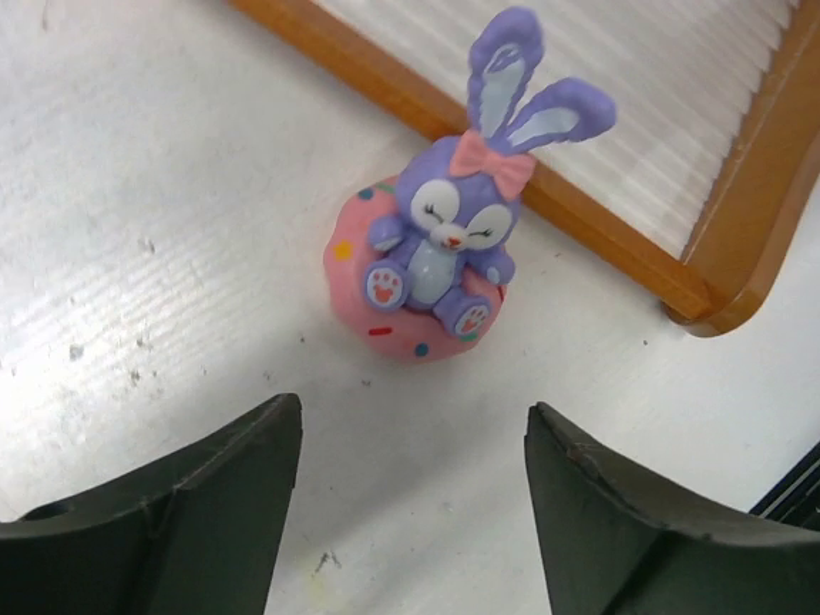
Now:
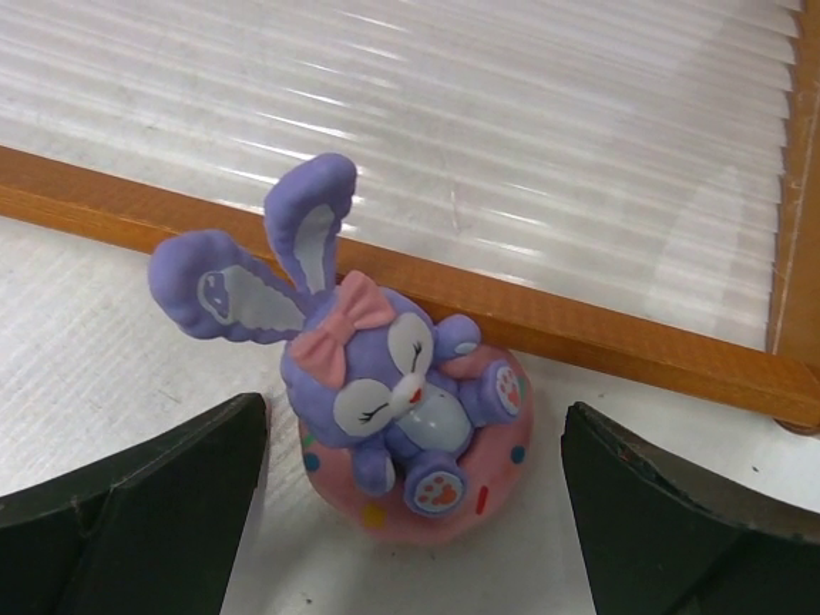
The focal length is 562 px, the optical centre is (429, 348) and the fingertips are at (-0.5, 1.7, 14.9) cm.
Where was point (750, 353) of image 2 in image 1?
[669, 258]
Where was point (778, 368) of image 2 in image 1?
[683, 272]
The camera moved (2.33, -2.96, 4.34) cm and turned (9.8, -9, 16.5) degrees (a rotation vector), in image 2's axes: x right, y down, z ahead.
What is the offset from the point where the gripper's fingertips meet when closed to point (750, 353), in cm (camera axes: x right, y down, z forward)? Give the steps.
In image 1: (669, 258)
Lens distortion: small
Without the rotation = (669, 258) rotated by (-9.8, 9, -16.5) degrees = (749, 270)
Shift in y = 270 − 353 = -83 px
Pixels from centre = 270 − 348 = -78 px
Depth = (focal length × move down − pixels from centre × move ahead) ÷ shift = (562 × (-2.96) − (-78) × 4.34) ÷ (-83) = (-1663.52 − (-338.52)) ÷ (-83) = -1325 ÷ (-83) = 16.0 cm
Right of the camera = (x − centre x) × depth ÷ focal length = (750 − 429) × 16.0 ÷ 562 = 9.1 cm
Down from the camera = (y − centre y) × depth ÷ focal length = (353 − 348) × 16.0 ÷ 562 = 0.1 cm
Offset = (right, down, depth) − fingertips = (9.1, 0.1, 16.0) − (-0.5, 1.7, 14.9) = (9.6, -1.6, 1.1) cm
Between the fingers? no
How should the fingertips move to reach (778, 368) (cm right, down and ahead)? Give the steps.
In image 1: (683, 272)
Lens distortion: small
Without the rotation = (683, 272) rotated by (-9.8, 9, -16.5) degrees = (769, 279)
Shift in y = 279 − 368 = -89 px
Pixels from centre = 279 − 348 = -69 px
Depth = (focal length × move down − pixels from centre × move ahead) ÷ shift = (562 × (-2.96) − (-69) × 4.34) ÷ (-89) = (-1663.52 − (-299.46)) ÷ (-89) = -1364.06 ÷ (-89) = 15.3 cm
Right of the camera = (x − centre x) × depth ÷ focal length = (778 − 429) × 15.3 ÷ 562 = 9.5 cm
Down from the camera = (y − centre y) × depth ÷ focal length = (368 − 348) × 15.3 ÷ 562 = 0.5 cm
Offset = (right, down, depth) − fingertips = (9.5, 0.5, 15.3) − (-0.5, 1.7, 14.9) = (10.0, -1.2, 0.4) cm
Between the fingers? no
